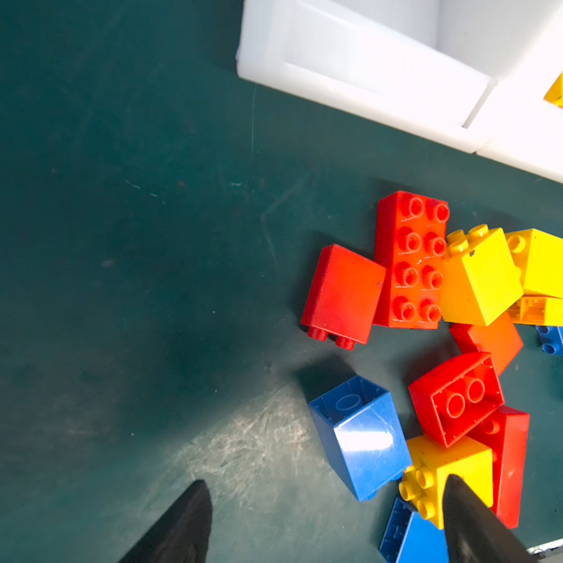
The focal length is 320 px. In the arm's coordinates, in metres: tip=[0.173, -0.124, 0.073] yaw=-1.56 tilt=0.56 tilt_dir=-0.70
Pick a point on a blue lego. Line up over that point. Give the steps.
Blue lego: at (353, 413)
Going straight down, the gripper lands at: (269, 406)
Error right in the picture ~ 0.030 m
Error up in the picture ~ 0.003 m
Picture right, in the arm's axes = (cos(yaw), sin(yaw)) = (cos(-1.56), sin(-1.56)) = (0.011, -1.000)
Picture up, in the arm's axes = (-sin(yaw), cos(yaw)) = (1.000, 0.011)
Move = error right * picture right + error up * picture up = 0.030 * (0.011, -1.000) + 0.003 * (1.000, 0.011) = (0.003, -0.030) m
Goal = tip + move = (0.173, -0.124) + (0.003, -0.030) = (0.176, -0.154) m
Distance to move = sqrt(0.003**2 + (-0.030)**2) = 0.030 m
Lined up before moving (within 0.02 m)? 0.030 >= 0.02, so no
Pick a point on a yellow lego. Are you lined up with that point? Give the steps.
Yellow lego: at (482, 284)
Going straight down, the gripper lands at: (269, 406)
Error right in the picture ~ 0.105 m
Error up in the picture ~ 0.056 m
Picture right, in the arm's axes = (cos(yaw), sin(yaw)) = (cos(-1.56), sin(-1.56)) = (0.011, -1.000)
Picture up, in the arm's axes = (-sin(yaw), cos(yaw)) = (1.000, 0.011)
Move = error right * picture right + error up * picture up = 0.105 * (0.011, -1.000) + 0.056 * (1.000, 0.011) = (0.057, -0.104) m
Goal = tip + move = (0.173, -0.124) + (0.057, -0.104) = (0.230, -0.228) m
Distance to move = sqrt(0.057**2 + (-0.104)**2) = 0.119 m
Lined up (within 0.02 m)? 0.119 >= 0.02, so no
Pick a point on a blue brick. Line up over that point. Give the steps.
Blue brick: at (413, 542)
Going straight down, the gripper lands at: (269, 406)
Error right in the picture ~ 0.076 m
Error up in the picture ~ -0.078 m
Picture right, in the arm's axes = (cos(yaw), sin(yaw)) = (cos(-1.56), sin(-1.56)) = (0.011, -1.000)
Picture up, in the arm's axes = (-sin(yaw), cos(yaw)) = (1.000, 0.011)
Move = error right * picture right + error up * picture up = 0.076 * (0.011, -1.000) + (-0.078) * (1.000, 0.011) = (-0.077, -0.077) m
Goal = tip + move = (0.173, -0.124) + (-0.077, -0.077) = (0.096, -0.201) m
Distance to move = sqrt((-0.077)**2 + (-0.077)**2) = 0.109 m
Lined up before moving (within 0.02 m)? 0.109 >= 0.02, so no
